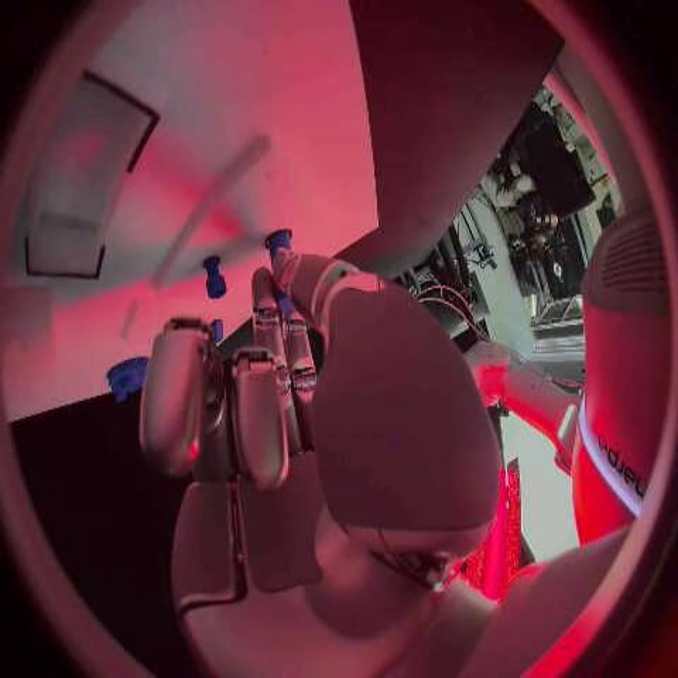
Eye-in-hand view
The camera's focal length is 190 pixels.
What is the direct line distance between the board seen at (213,170) and pixel (321,164)?
Answer: 0.061m.
Depth check: is pixel (321,164) in front of pixel (232,153) from the camera's point of view?
Answer: No.
Report the depth value at pixel (326,160).
Answer: 0.095m.
Verify: pixel (420,154) has smaller depth from the camera than the board seen at (213,170).
Answer: No.
From where this photo was taken, how far away is pixel (482,351)?
Answer: 0.407m.
What depth would a depth sensor at the camera report for pixel (428,160)?
Answer: 0.130m.
need distance pixel (232,153) to pixel (428,160)
Answer: 0.158m.
